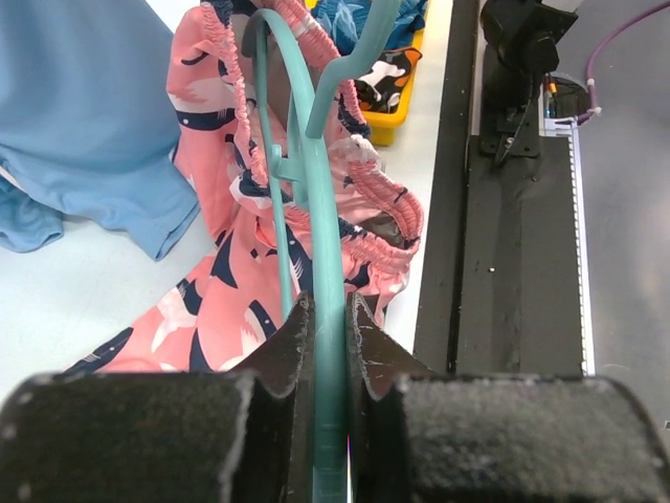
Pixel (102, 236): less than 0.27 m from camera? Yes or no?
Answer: no
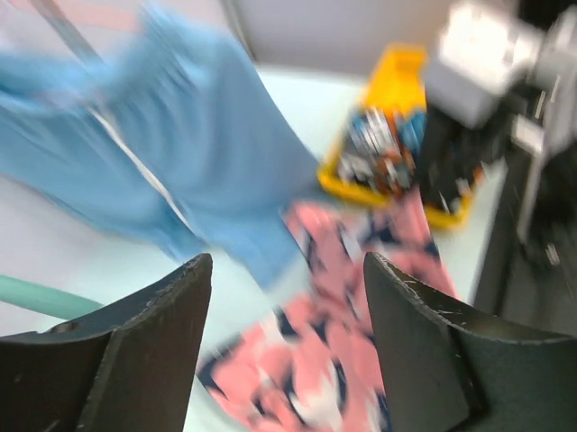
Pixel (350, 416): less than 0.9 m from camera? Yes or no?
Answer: yes
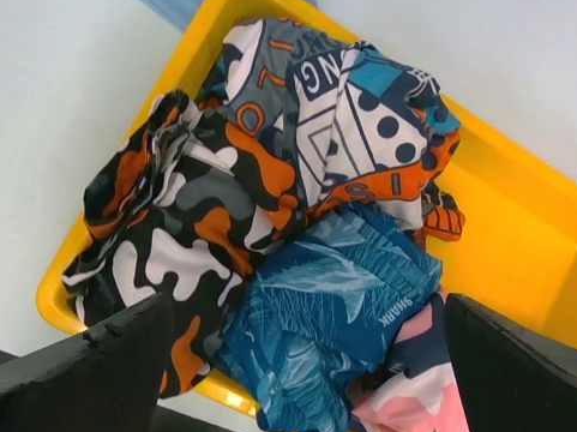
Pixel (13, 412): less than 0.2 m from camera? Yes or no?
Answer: yes
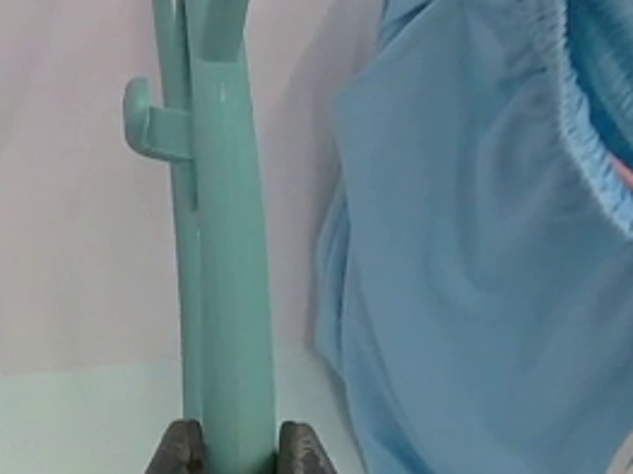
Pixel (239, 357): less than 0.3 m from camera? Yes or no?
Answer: yes
